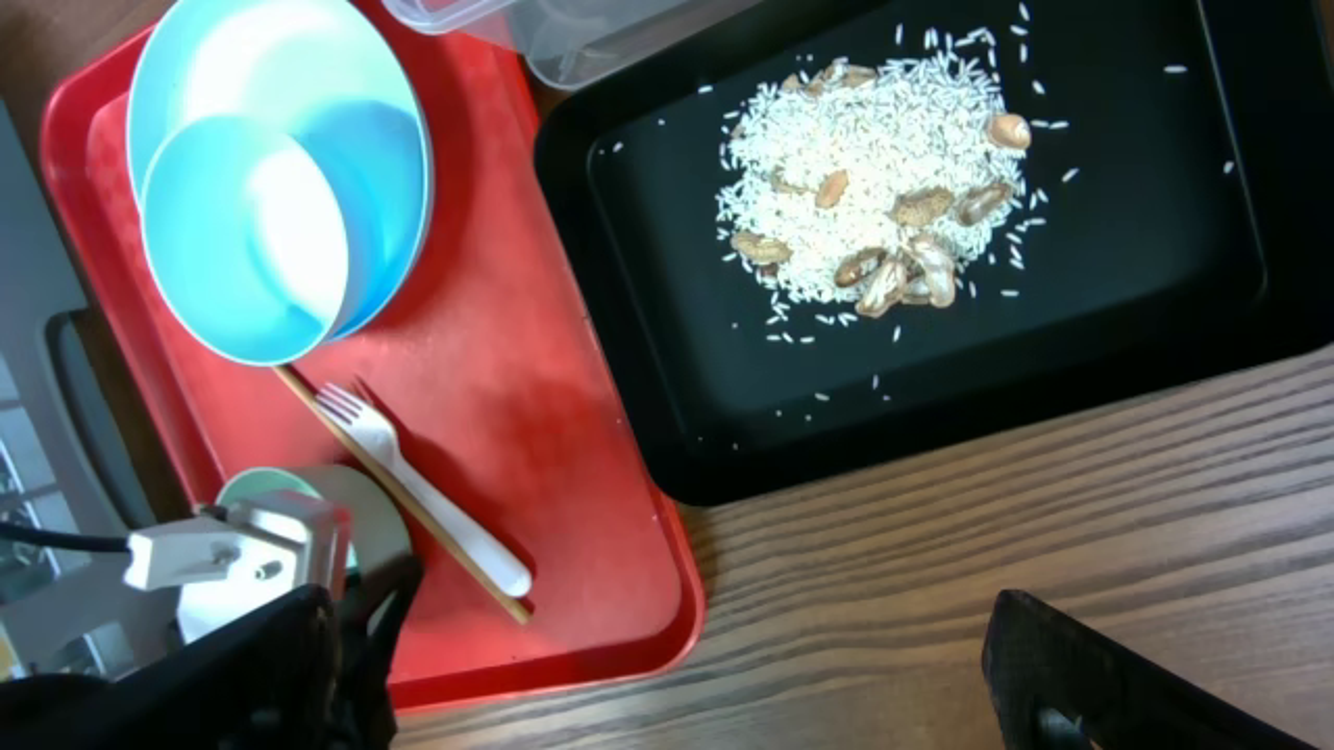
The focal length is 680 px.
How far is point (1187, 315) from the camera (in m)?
0.271
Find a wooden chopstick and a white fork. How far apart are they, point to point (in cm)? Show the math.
Wooden chopstick: at (511, 605), depth ≈ 37.8 cm
White fork: at (355, 415), depth ≈ 37.9 cm
Gap in the image plane ≈ 13.8 cm
Depth gap = 37.9 − 37.8 = 0.1 cm
Distance = √(gap in the image plane² + depth gap²) = √(13.8² + 0.1²) = 13.8 cm
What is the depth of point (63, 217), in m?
0.390
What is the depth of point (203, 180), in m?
0.342
